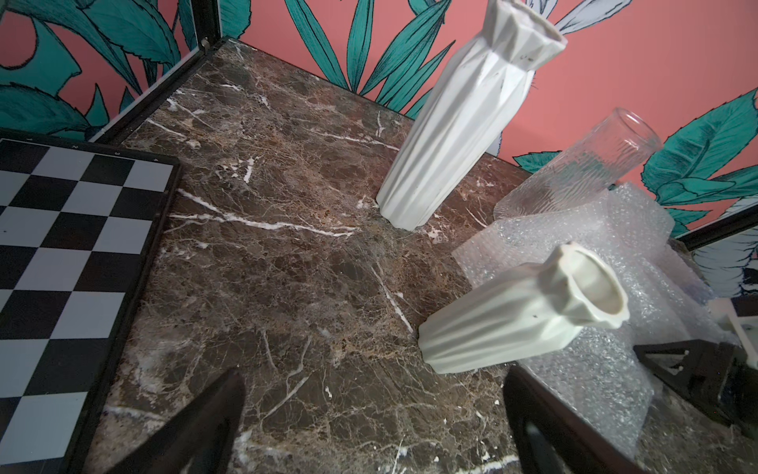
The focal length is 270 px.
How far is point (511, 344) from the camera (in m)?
0.194
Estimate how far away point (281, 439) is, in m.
0.217
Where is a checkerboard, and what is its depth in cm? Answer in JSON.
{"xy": [62, 230], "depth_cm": 21.4}
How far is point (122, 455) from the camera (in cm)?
18.4
